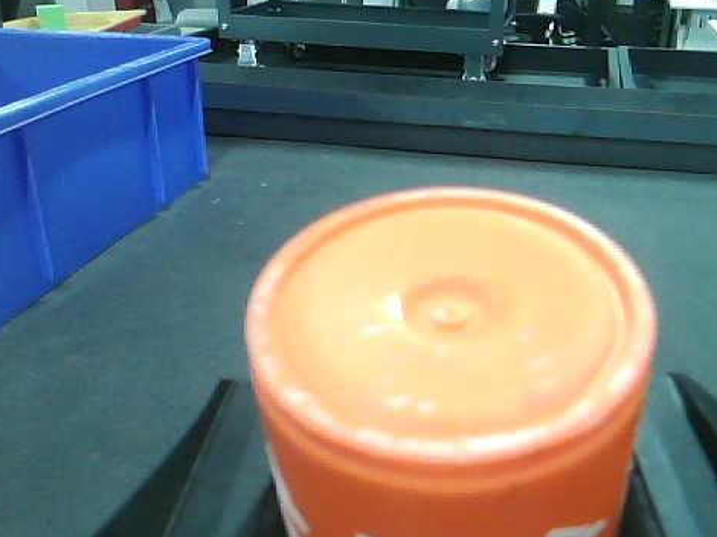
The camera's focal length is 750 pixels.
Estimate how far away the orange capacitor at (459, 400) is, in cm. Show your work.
True span ≈ 4.3 cm
Opposite edges: (255, 400), (646, 400)
Apparent span = 646 − 255 = 391 px
Depth = focal length × true span ÷ apparent span = 750 × 4.3 ÷ 391 = 8.2 cm
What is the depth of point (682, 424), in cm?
9.9
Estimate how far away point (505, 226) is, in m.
0.100
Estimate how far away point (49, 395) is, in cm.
54.4
